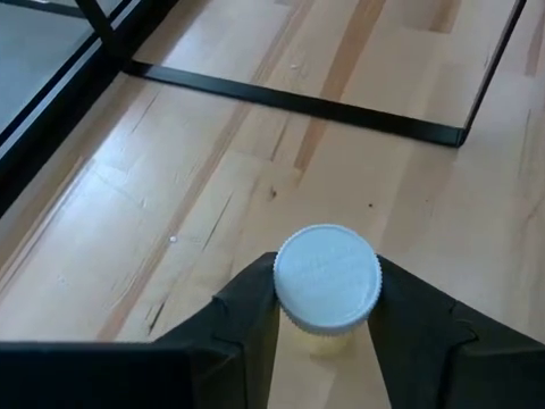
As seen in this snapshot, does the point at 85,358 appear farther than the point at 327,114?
No

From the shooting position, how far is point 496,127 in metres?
0.167

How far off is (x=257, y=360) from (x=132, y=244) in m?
0.124

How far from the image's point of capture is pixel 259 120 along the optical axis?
19.6 cm

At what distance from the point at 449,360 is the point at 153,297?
13.0 centimetres

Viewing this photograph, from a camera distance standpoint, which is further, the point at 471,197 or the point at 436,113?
the point at 436,113

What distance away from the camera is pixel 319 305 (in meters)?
0.085

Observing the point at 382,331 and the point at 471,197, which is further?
the point at 471,197

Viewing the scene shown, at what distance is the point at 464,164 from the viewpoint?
161 millimetres

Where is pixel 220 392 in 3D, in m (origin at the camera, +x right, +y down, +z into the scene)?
(-0.006, 0.023, 0.046)

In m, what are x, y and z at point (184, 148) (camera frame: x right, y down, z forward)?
(-0.046, -0.029, 0.196)

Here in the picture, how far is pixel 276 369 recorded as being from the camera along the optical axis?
0.136 metres

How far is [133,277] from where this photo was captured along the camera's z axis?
16.6 centimetres

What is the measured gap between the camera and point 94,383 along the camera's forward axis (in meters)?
0.036

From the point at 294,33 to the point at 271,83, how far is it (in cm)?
4.3

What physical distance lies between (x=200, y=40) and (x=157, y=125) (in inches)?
2.76

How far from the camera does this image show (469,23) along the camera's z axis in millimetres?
202

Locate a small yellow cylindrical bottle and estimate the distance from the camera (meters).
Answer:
(325, 298), 0.085 meters
